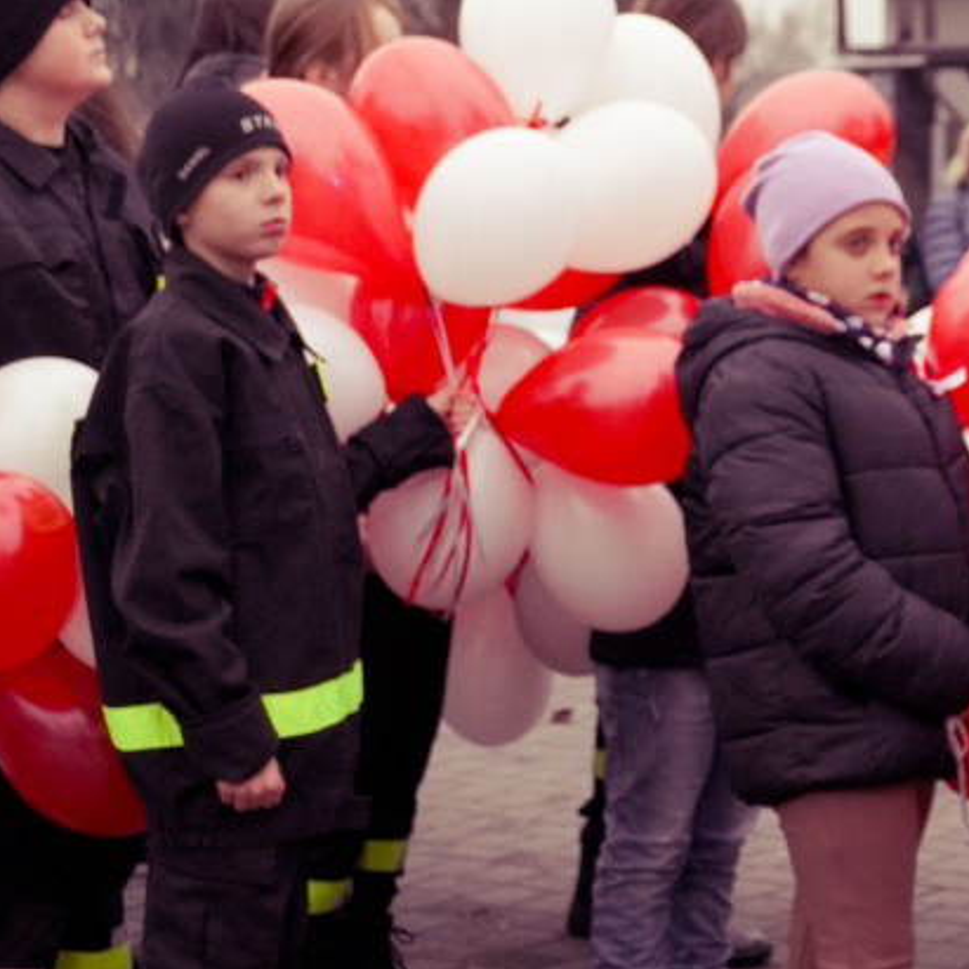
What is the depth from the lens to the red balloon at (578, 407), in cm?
447.3
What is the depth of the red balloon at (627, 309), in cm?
476.2
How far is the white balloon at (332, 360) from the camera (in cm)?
442.4
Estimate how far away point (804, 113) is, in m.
4.824
